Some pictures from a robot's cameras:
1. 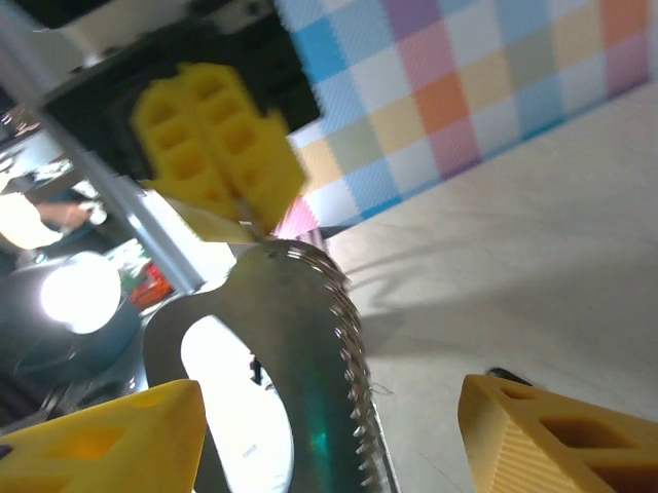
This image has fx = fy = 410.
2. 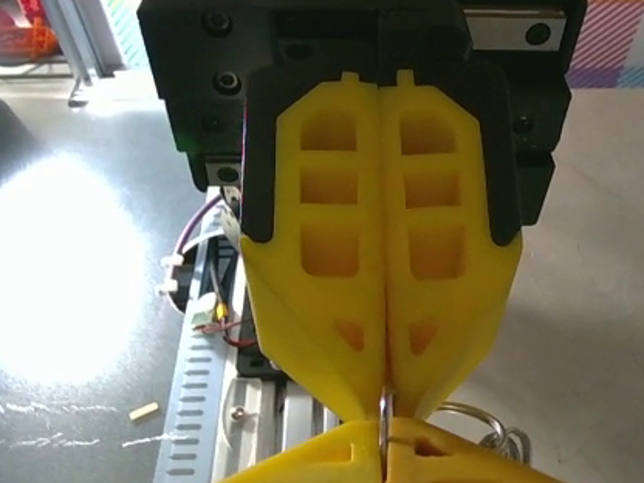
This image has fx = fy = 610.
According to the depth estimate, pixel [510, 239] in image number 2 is 0.105 m from the camera.
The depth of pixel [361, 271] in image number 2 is 0.104 m.
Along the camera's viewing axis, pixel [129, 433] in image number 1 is 0.068 m out.
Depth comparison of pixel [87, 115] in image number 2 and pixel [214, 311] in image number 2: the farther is pixel [87, 115] in image number 2.
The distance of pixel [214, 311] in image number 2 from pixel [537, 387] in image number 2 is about 0.267 m.
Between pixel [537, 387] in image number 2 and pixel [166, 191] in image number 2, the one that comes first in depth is pixel [537, 387] in image number 2.
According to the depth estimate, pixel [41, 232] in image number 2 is 0.590 m from the camera.
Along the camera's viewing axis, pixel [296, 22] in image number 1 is 0.638 m out.
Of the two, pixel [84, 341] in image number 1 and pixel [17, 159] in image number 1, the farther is pixel [17, 159] in image number 1.
